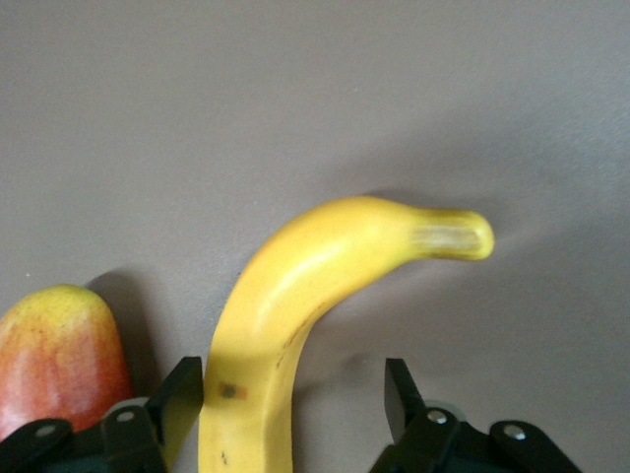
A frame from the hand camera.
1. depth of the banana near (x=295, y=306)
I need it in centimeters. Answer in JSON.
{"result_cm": 14.5}
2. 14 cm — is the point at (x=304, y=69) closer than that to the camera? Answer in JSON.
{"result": false}
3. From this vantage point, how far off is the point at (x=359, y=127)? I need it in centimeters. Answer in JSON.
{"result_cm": 17.3}
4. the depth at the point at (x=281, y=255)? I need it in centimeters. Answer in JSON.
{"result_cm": 14.7}
